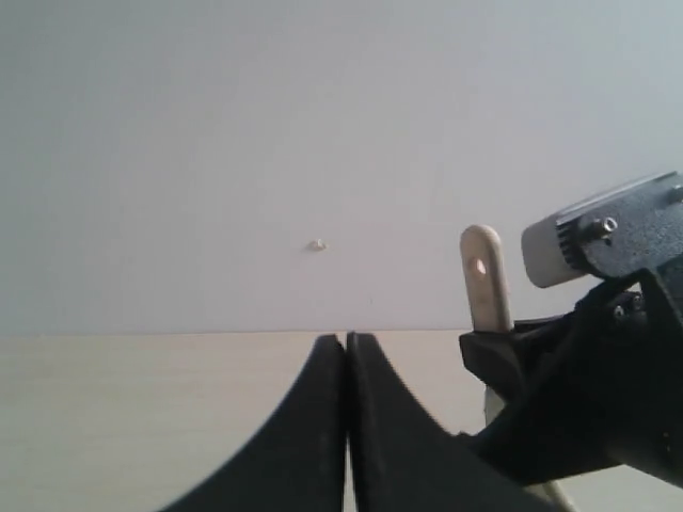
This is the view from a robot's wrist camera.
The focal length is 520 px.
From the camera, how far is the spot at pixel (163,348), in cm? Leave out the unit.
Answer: 64.6
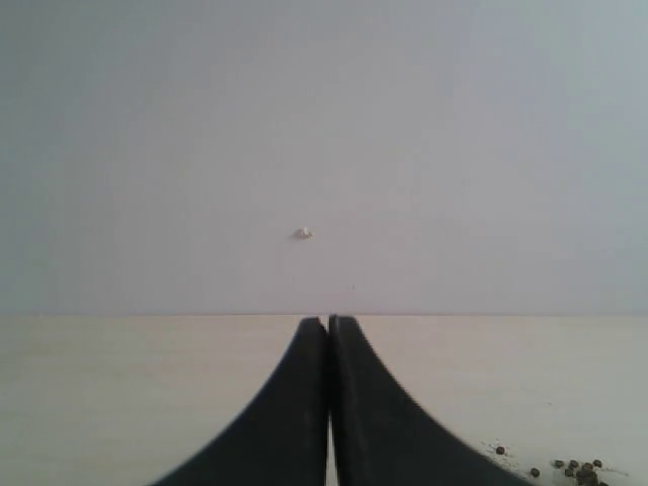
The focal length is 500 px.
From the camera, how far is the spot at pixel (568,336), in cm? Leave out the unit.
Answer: 75.5
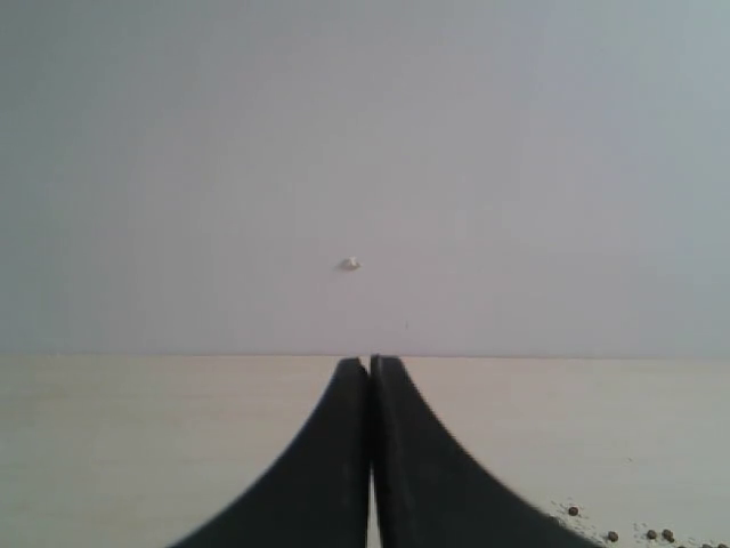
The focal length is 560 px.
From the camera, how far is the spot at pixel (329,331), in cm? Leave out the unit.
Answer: 71.4
